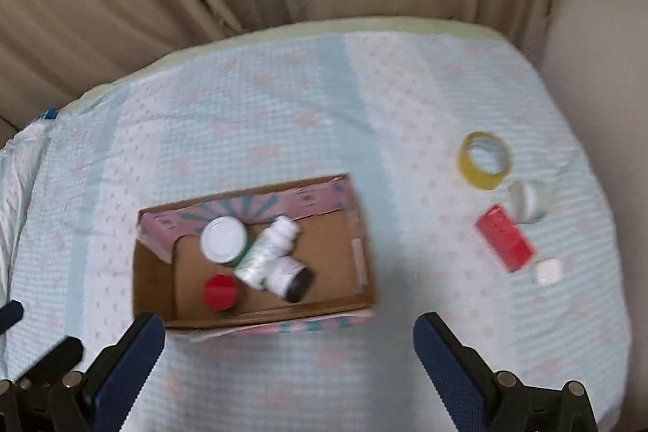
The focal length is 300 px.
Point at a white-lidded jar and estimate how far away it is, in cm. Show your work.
Location: (223, 240)
Edges: (213, 263), (235, 218)
Size in the image = √((235 − 213)² + (263 − 218)²) = 50 px
Physical size ≈ 7.2 cm
Distance from the camera = focal length × physical size ÷ size in the image = 300 × 7.2 ÷ 50 = 43.2 cm
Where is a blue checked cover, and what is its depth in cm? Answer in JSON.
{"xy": [286, 408], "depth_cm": 35.3}
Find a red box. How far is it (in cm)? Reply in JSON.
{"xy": [504, 237], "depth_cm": 34.0}
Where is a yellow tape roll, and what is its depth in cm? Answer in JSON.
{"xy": [484, 160], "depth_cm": 42.7}
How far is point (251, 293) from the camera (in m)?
0.427
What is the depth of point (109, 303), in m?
0.473
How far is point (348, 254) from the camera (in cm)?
42.1
